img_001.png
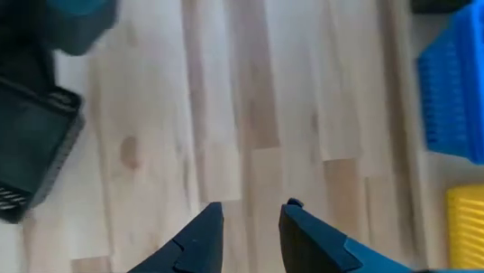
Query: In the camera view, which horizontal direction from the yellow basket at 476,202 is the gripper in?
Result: left
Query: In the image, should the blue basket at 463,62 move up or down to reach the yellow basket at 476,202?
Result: down
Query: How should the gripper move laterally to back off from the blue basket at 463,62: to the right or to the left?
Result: left
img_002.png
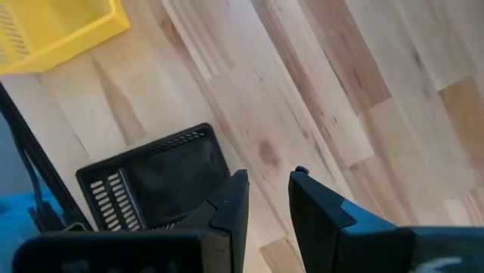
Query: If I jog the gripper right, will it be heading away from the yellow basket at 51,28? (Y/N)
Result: Y
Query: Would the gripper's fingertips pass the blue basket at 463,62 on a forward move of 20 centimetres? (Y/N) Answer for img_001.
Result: Y
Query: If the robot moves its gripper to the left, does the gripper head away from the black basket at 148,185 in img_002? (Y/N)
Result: N
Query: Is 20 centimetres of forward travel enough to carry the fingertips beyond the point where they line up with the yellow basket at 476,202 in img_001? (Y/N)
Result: Y
